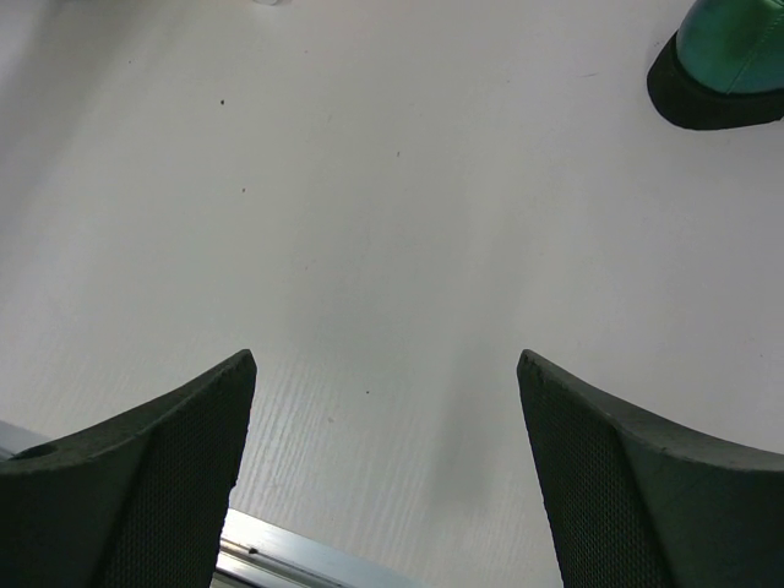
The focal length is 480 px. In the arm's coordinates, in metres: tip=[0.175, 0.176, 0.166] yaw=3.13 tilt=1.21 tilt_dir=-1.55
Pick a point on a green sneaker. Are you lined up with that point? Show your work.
Green sneaker: at (717, 76)
Spot straight below the gripper: (409, 414)
Offset right in the picture ≈ 0.207 m
Offset up in the picture ≈ 0.205 m
Picture right, in the arm's axes = (cos(yaw), sin(yaw)) = (cos(3.13), sin(3.13)) = (-1.000, 0.012)
Picture up, in the arm's axes = (-sin(yaw), cos(yaw)) = (-0.012, -1.000)
Move = offset right × picture right + offset up × picture up = 0.207 × (-1.000, 0.012) + 0.205 × (-0.012, -1.000) = (-0.209, -0.203) m
New position = tip + move = (0.175, 0.176) + (-0.209, -0.203) = (-0.034, -0.027) m
Length of the move = √((-0.209)² + (-0.203)²) = 0.291 m
Lined up (within 0.02 m)? 0.291 ≥ 0.02, so no
